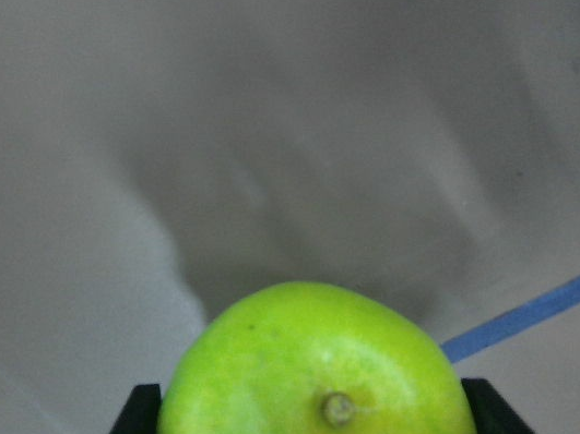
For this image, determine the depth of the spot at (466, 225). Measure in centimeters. 15.8 centimeters
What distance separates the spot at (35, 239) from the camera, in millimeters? 159 millimeters
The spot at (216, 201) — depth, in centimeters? 15.4 centimeters
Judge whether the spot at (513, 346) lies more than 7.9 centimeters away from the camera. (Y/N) Y
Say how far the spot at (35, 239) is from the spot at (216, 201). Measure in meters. 0.060 meters
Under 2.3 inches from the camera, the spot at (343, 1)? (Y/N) N
